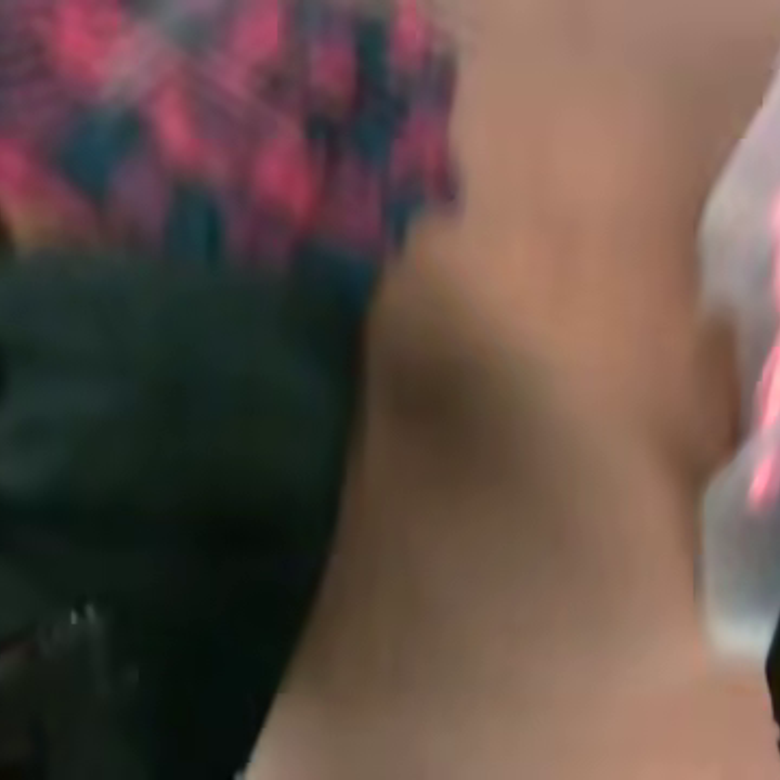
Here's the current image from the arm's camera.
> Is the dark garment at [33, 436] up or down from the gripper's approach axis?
Down
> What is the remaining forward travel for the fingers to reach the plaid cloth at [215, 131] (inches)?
9.4 in
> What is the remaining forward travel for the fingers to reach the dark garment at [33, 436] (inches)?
5.0 in
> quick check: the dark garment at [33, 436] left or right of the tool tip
Left
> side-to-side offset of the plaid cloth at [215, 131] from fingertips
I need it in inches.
3.4 in left
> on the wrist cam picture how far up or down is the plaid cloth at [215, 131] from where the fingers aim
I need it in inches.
1.6 in up
